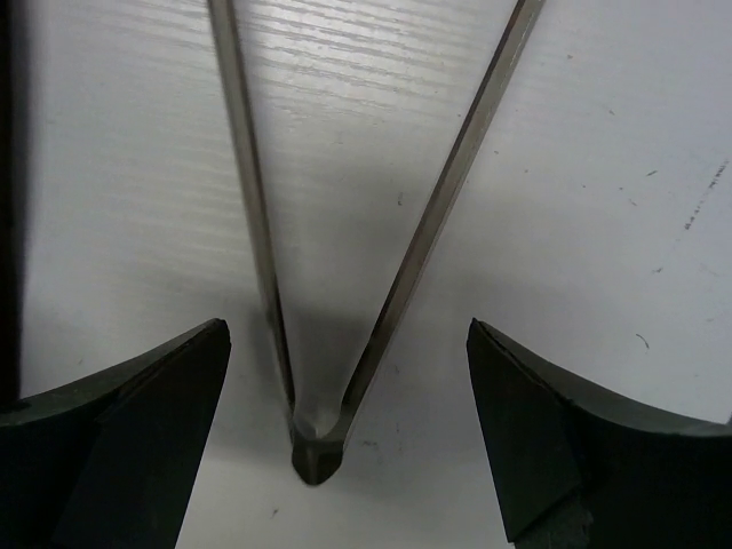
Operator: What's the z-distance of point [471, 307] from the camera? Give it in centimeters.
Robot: I'd estimate 16.9 centimeters.
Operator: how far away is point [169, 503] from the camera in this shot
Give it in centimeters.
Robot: Roughly 10.7 centimeters.
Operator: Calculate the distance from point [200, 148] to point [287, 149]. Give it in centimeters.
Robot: My estimate is 2.9 centimeters.
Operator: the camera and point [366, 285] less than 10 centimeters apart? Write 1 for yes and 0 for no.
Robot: 0
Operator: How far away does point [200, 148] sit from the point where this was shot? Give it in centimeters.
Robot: Maybe 14.7 centimeters.
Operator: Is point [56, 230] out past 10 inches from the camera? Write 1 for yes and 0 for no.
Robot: 0
